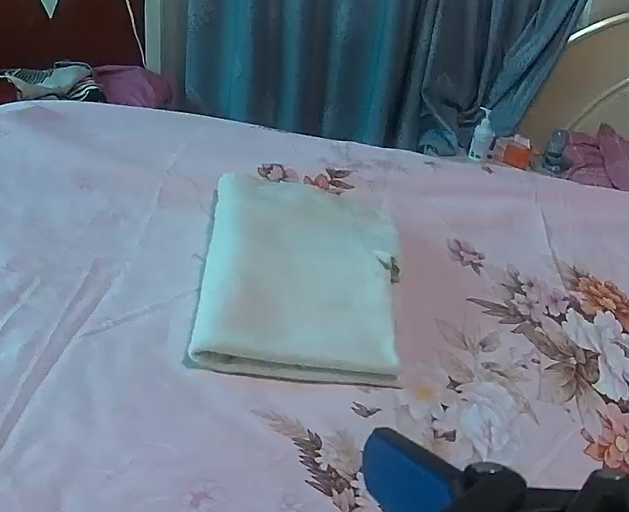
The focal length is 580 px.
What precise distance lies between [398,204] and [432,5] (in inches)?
48.17

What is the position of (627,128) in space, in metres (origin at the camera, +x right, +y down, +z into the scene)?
(1.192, -0.476, 1.877)

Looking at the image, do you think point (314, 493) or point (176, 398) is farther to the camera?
point (176, 398)

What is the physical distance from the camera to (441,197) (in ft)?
2.526

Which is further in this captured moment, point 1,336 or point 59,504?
point 1,336

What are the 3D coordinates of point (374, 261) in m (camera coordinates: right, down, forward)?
(0.059, 0.005, 0.558)

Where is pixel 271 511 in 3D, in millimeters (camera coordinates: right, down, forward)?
(-24, 176, 371)

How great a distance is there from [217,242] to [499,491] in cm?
47.9

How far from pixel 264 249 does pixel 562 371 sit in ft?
1.054

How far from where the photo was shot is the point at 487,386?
50.2 centimetres

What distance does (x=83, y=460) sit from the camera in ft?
1.222

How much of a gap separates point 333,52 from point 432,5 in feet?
1.199

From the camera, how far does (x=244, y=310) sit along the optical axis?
19.15 inches

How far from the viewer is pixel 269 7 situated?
66.71 inches

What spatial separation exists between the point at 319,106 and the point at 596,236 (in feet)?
4.227

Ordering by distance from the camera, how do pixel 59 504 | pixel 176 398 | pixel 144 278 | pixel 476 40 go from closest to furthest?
pixel 59 504, pixel 176 398, pixel 144 278, pixel 476 40

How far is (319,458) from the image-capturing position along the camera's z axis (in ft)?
1.362

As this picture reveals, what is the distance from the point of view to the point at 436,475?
11.1 cm

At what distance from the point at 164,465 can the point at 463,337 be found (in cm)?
31.2

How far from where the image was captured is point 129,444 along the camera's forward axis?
15.51 inches

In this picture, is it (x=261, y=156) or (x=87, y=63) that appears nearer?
(x=261, y=156)

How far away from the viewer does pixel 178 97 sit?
1885 millimetres

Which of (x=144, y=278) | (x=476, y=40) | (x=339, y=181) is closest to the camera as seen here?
(x=144, y=278)
